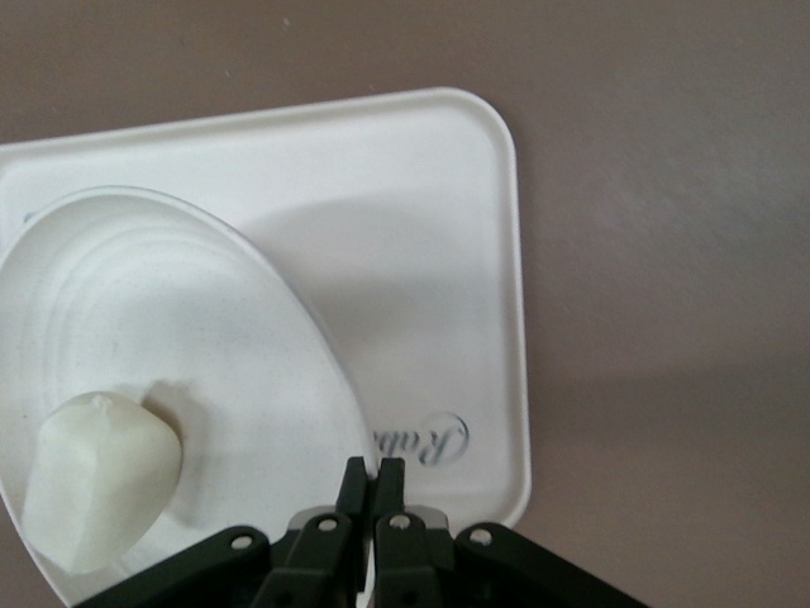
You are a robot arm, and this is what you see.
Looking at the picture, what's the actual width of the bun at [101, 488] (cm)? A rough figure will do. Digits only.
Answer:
5
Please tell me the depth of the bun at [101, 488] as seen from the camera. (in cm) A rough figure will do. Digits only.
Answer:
17
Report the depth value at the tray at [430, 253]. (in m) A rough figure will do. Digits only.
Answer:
0.24
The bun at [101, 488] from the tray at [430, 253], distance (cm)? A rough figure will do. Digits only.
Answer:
17
